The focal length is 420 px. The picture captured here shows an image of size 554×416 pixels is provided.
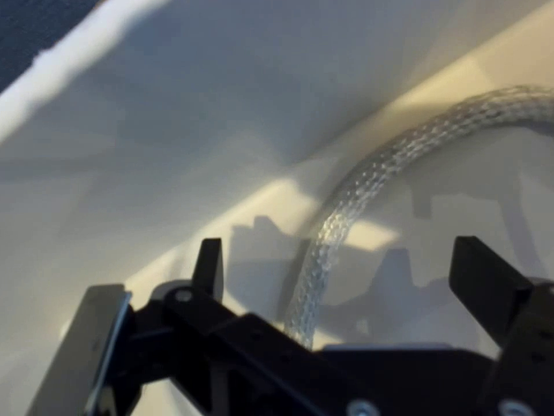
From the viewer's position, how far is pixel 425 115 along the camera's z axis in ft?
0.646

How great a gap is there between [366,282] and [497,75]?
11.0 cm

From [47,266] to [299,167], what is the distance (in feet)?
0.387

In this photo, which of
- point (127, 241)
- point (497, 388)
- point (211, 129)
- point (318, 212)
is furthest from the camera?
point (318, 212)

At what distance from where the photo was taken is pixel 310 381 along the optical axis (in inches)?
3.07

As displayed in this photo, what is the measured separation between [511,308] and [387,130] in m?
0.102

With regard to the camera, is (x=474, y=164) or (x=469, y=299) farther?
(x=474, y=164)

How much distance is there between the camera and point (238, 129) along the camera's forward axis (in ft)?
0.479

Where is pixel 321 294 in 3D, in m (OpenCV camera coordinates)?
(0.021, 0.042, 0.207)

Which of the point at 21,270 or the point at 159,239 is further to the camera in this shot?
the point at 159,239

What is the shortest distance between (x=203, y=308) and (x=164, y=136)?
5.3 cm

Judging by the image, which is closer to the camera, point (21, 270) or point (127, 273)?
point (21, 270)

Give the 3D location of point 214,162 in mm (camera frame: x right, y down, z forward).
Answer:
(-24, -17, 159)

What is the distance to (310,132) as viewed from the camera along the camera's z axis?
0.181m

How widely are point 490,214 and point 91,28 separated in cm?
17.6

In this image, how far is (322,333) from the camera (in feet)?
0.690

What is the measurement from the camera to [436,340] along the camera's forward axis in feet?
0.658

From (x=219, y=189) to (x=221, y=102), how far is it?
0.064 m

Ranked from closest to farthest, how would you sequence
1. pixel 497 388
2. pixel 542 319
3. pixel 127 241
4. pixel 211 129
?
pixel 497 388
pixel 542 319
pixel 211 129
pixel 127 241

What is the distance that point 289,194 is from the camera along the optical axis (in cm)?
20.9

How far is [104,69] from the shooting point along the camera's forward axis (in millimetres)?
91

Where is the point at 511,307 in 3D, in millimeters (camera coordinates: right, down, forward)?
(67, 28, 123)

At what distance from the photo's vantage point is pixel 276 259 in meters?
0.212
